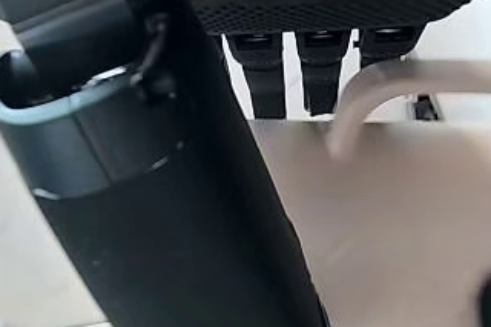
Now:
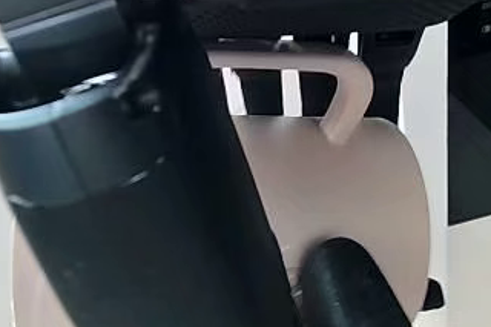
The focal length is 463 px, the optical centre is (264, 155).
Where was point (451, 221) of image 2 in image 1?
out of view
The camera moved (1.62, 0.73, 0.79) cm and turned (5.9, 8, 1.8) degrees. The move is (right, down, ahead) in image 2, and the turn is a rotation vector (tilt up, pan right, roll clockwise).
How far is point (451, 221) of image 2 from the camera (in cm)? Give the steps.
Match in image 1: out of view, so can't triangulate
Depth ≈ 53.7 cm
